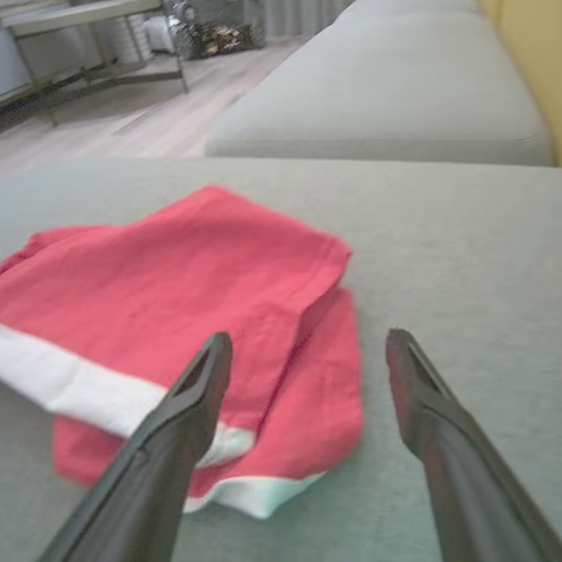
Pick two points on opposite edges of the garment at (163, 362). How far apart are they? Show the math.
Actual size ≈ 17.4 cm
Edge pixels: (60, 474), (296, 220)
Size in the image = √((296 − 60)² + (474 − 220)²) = 347 px
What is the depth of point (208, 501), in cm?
16.6
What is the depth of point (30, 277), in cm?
23.1
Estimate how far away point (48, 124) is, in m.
2.01
